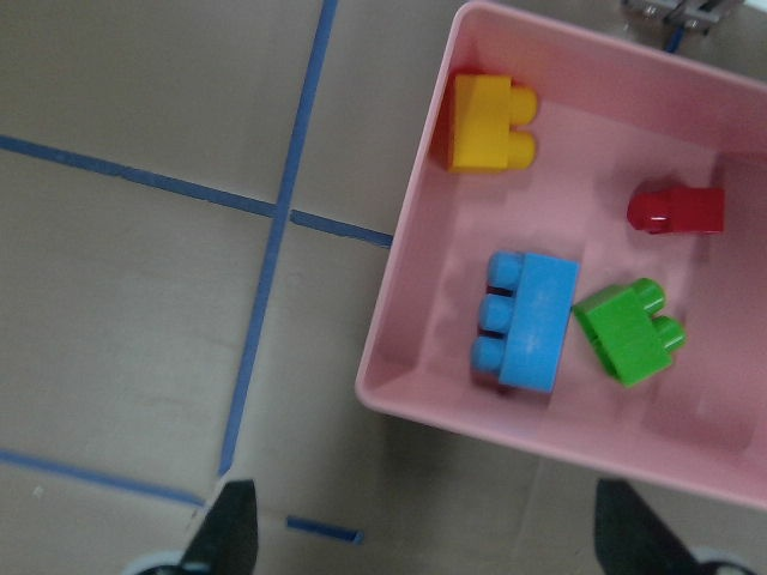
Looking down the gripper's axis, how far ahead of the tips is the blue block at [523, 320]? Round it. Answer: 23 cm
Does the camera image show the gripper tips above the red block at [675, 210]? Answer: no
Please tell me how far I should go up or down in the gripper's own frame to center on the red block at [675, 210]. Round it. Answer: 9 cm up
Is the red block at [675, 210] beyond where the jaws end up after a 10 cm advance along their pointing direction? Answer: yes
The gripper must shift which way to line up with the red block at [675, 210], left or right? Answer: right
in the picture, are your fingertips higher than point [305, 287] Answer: no
